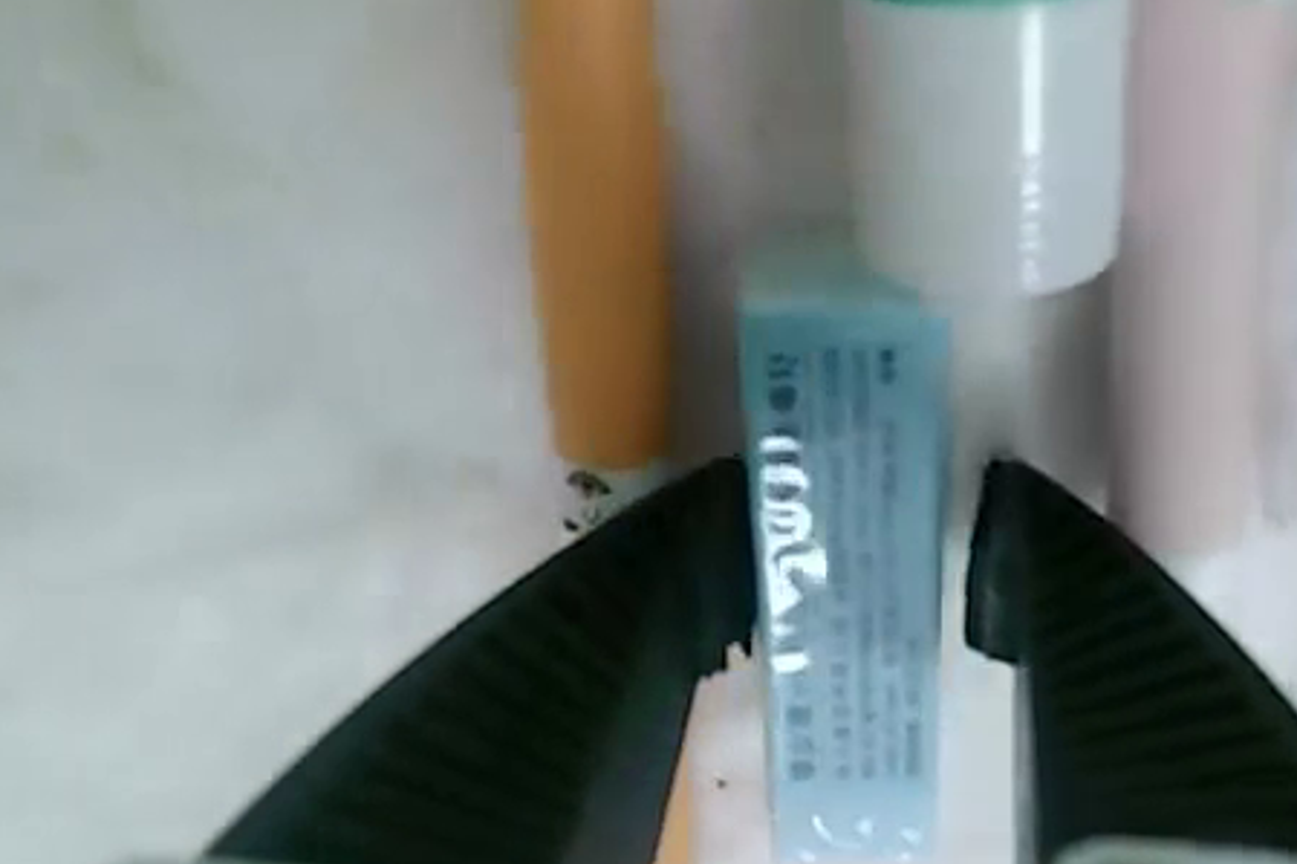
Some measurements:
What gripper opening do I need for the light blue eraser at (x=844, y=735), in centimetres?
2.0

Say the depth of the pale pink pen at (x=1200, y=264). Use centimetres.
13.3

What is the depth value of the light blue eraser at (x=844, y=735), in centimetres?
15.0

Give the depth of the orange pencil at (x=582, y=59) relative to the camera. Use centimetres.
12.5

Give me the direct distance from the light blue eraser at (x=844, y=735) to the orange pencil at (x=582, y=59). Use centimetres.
8.1

